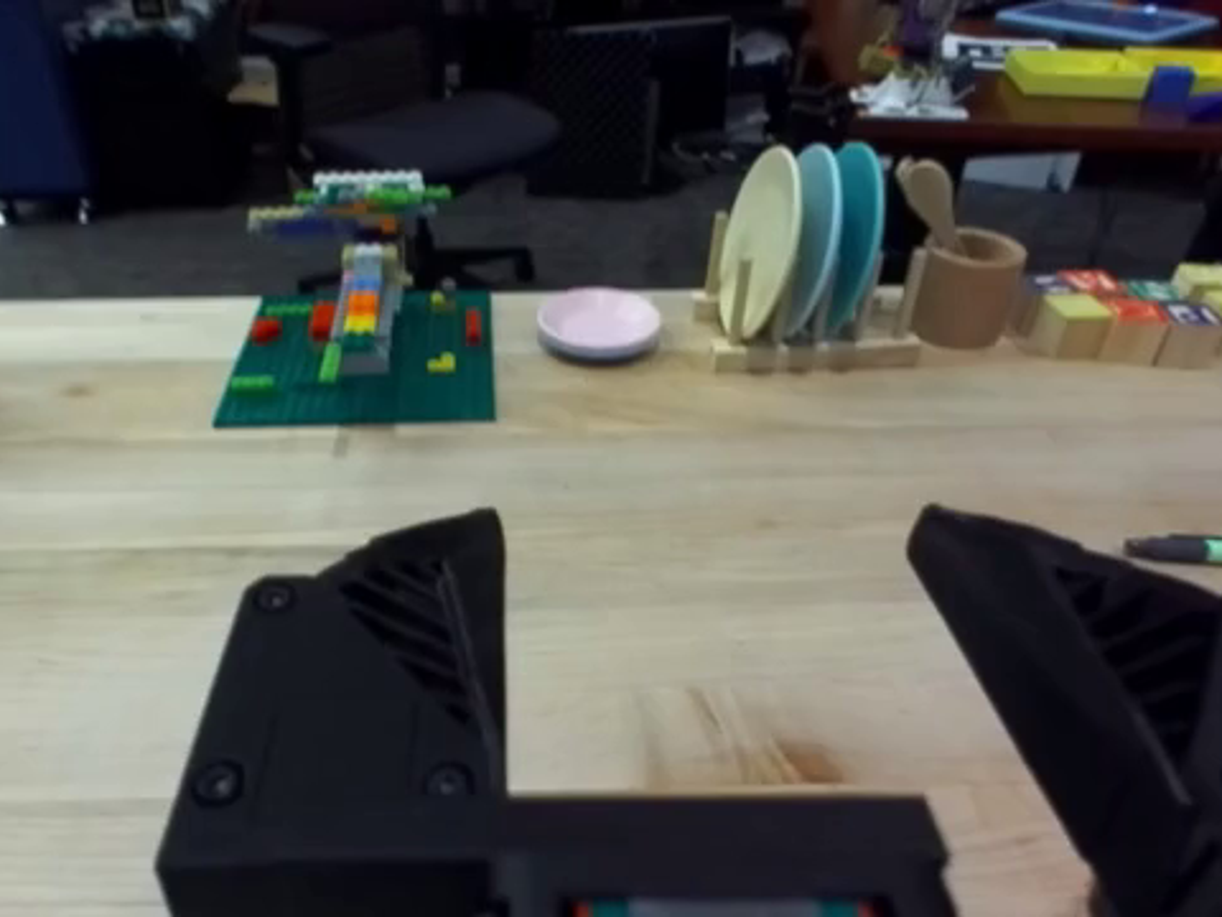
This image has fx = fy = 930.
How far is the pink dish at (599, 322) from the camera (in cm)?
59.5
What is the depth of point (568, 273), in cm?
271.6
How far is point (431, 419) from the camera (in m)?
0.528
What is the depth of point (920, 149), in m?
1.371
